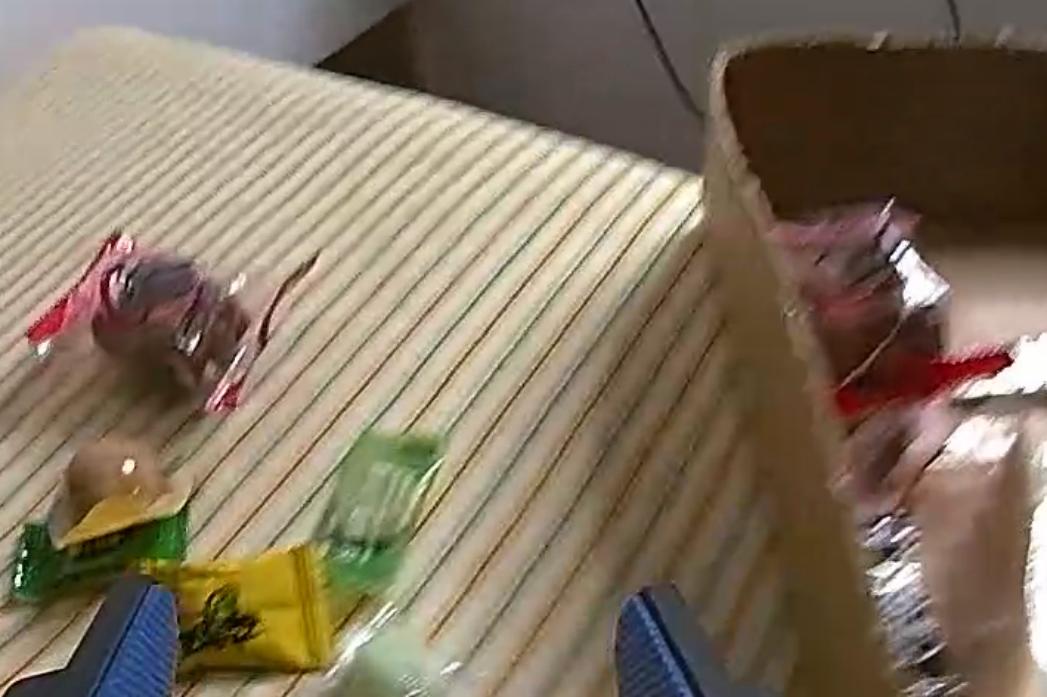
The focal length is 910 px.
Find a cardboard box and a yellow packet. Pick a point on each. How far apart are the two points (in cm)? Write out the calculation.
Cardboard box: at (1043, 151), depth ≈ 23.5 cm
Yellow packet: at (254, 610), depth ≈ 19.5 cm
Gap in the image plane ≈ 27.3 cm
Depth gap = 23.5 - 19.5 = 4.0 cm
Straight-line distance = sqrt(gap in the image plane^2 + depth gap^2) = sqrt(27.3^2 + 4.0^2) = 27.6 cm
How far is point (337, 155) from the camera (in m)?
0.321
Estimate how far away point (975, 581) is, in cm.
16.2
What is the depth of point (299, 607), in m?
0.197
